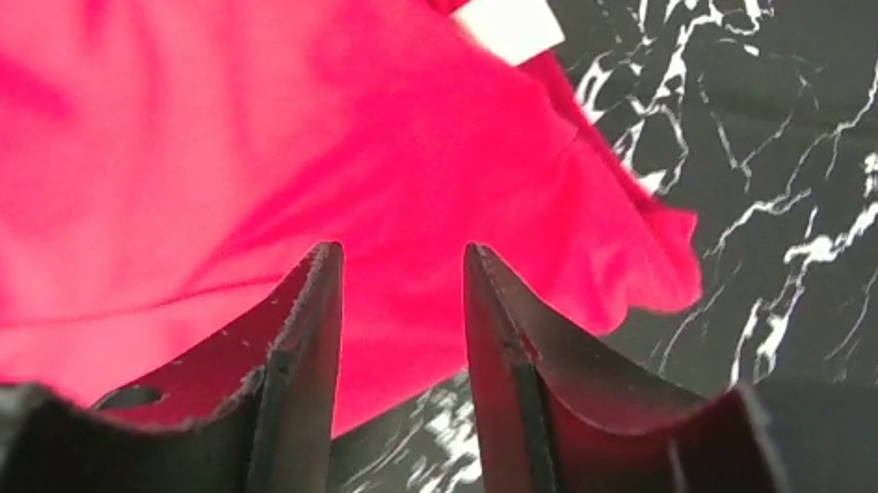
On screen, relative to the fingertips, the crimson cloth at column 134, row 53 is higher.
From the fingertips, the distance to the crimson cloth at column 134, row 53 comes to 12.7 centimeters.
